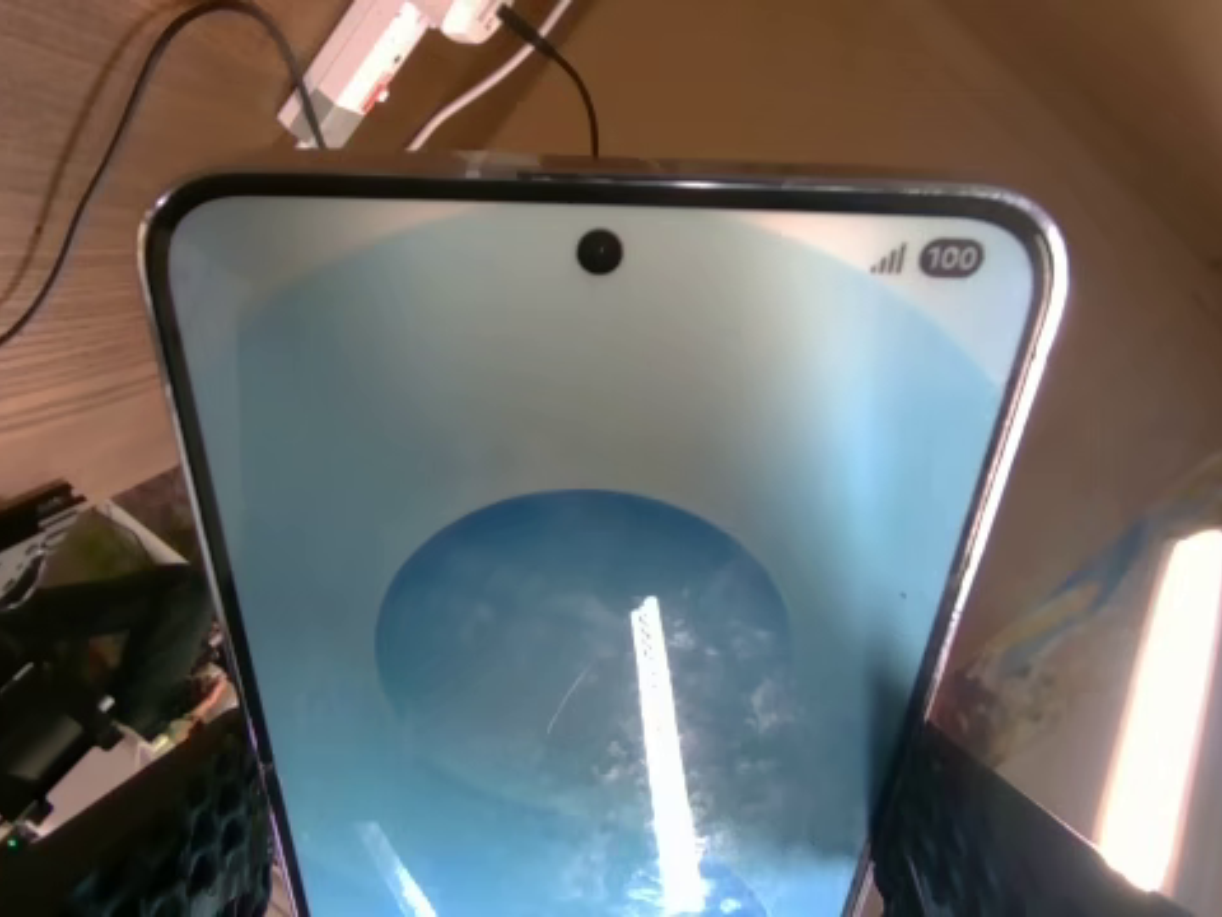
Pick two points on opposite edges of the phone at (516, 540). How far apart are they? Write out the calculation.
Real size: about 7.3 cm
Edges: (204, 540), (983, 540)
Apparent size = 983 - 204 = 779 px
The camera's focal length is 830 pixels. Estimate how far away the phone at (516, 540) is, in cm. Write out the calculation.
Distance from the camera = focal length * real size / apparent size = 830 * 7.3 / 779 = 7.8 cm
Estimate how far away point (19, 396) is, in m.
0.46
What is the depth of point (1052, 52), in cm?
67.7
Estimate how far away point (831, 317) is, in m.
0.07
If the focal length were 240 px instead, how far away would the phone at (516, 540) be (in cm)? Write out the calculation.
Distance from the camera = focal length * real size / apparent size = 240 * 7.3 / 779 = 2.2 cm
